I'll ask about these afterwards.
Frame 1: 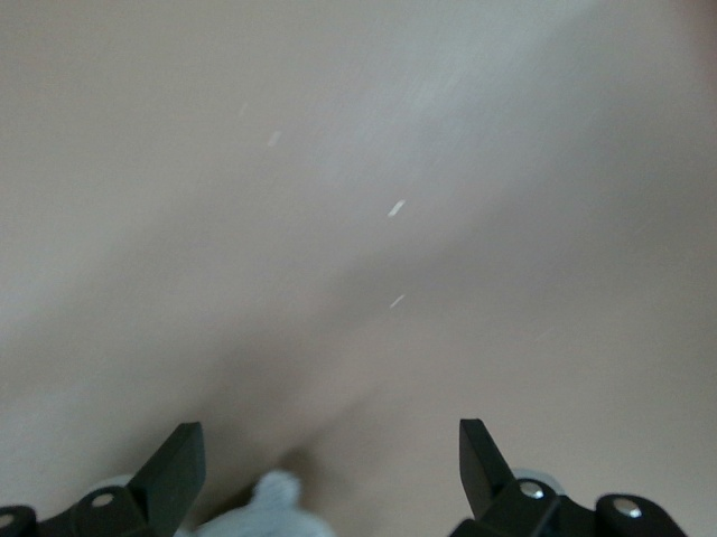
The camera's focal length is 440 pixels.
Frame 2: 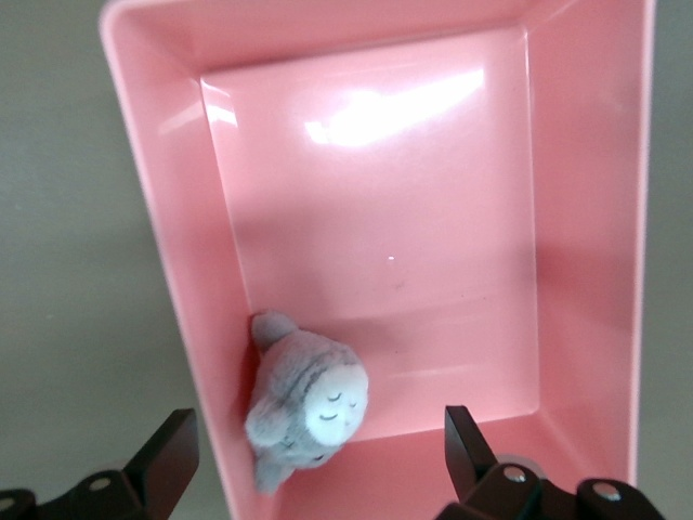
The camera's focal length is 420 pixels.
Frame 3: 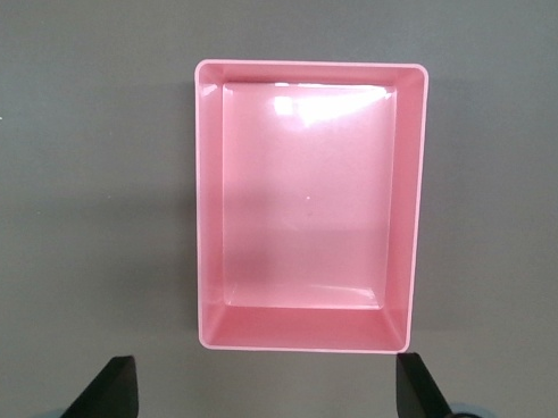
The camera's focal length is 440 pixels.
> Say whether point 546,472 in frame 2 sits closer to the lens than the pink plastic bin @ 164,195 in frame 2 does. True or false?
False.
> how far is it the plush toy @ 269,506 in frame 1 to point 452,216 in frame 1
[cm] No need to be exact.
Around 21 centimeters.
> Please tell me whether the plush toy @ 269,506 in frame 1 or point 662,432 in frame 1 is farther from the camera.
Point 662,432 in frame 1, it's more distant.
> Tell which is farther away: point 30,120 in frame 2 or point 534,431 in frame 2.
Point 534,431 in frame 2, I'd say.
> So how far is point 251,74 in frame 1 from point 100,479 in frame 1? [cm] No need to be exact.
Around 26 centimeters, point to point.
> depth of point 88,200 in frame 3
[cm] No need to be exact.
About 59 centimeters from the camera.
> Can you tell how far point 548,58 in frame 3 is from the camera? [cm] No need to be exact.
About 52 centimeters.
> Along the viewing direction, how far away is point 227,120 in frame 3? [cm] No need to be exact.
Its depth is about 56 centimeters.
